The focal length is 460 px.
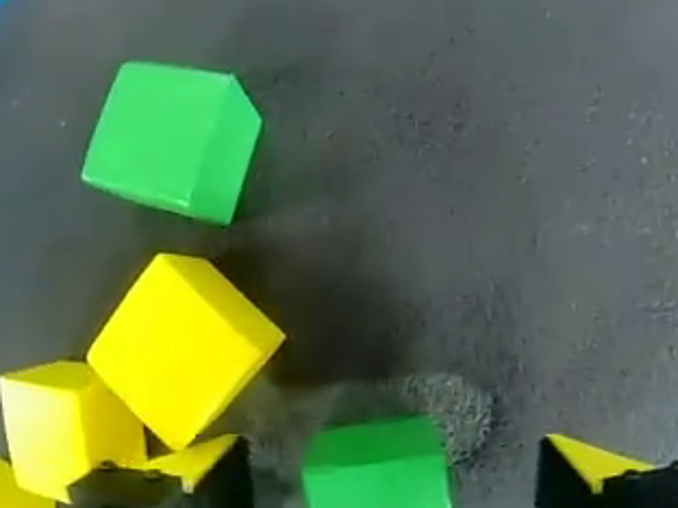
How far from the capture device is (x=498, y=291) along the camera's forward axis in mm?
104

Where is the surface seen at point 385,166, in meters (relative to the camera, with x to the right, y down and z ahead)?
(0.011, -0.021, 0.110)

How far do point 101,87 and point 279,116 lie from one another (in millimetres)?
62

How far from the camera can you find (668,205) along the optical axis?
10.0 centimetres

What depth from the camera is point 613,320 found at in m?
0.100

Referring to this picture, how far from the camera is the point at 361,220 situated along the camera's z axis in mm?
109

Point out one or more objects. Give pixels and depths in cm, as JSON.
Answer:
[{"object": "yellow cube", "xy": [183, 344], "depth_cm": 8.4}, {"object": "green cube", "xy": [381, 500], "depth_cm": 7.5}]

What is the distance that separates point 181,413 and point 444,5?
12.0 centimetres

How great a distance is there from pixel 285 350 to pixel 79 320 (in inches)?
2.50

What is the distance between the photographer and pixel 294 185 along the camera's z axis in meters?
0.112

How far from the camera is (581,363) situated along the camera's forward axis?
100 millimetres

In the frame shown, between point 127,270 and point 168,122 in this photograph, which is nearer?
point 168,122

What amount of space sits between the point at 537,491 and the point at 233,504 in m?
0.069

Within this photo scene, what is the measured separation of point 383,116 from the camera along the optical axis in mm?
111

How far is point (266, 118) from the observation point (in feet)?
0.376

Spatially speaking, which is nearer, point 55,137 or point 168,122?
point 168,122

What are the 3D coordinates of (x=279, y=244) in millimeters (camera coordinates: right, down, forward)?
(-15, -2, 111)
